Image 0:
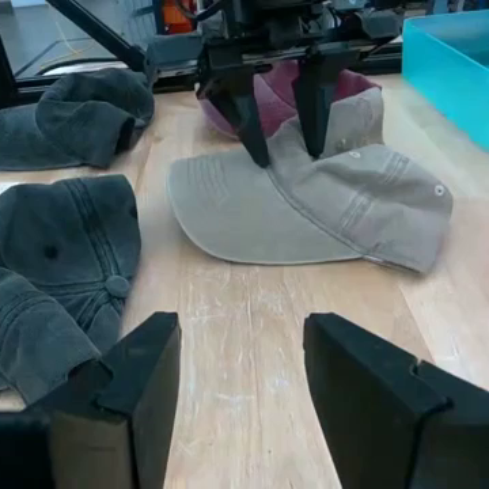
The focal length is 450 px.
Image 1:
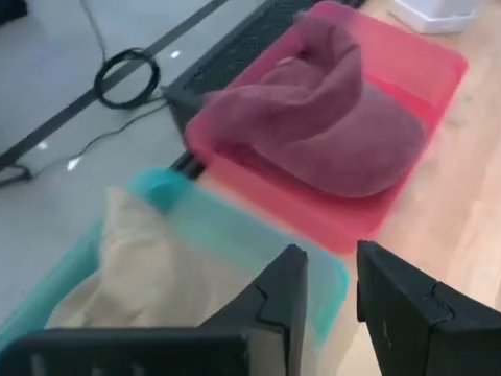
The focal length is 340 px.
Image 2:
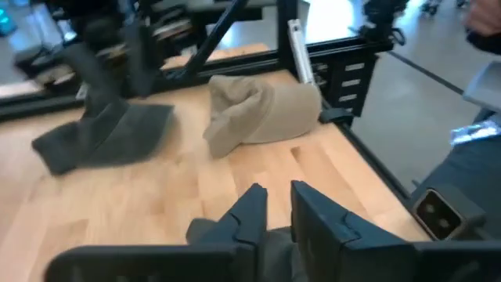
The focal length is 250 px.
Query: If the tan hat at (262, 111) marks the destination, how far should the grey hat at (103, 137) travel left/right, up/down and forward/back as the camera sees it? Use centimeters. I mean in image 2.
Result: right: 24.1 cm / up: 4.0 cm / forward: 1.0 cm
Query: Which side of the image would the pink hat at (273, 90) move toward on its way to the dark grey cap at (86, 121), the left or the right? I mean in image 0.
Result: left
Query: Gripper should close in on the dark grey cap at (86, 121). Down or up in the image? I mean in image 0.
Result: up
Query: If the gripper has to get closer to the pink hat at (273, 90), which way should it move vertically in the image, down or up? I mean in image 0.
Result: up
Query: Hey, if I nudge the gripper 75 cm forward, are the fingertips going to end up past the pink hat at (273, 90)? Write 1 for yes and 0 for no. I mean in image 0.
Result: 1
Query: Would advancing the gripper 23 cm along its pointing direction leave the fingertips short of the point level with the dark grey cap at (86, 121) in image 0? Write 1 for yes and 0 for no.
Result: 1
